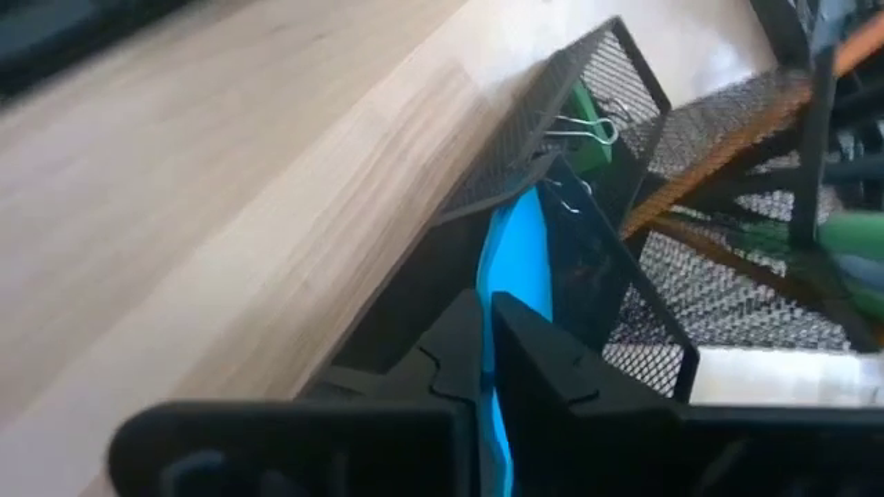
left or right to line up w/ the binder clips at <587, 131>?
Right
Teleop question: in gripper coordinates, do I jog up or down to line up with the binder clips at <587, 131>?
Up
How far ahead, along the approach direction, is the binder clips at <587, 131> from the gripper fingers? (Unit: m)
Approx. 0.108 m
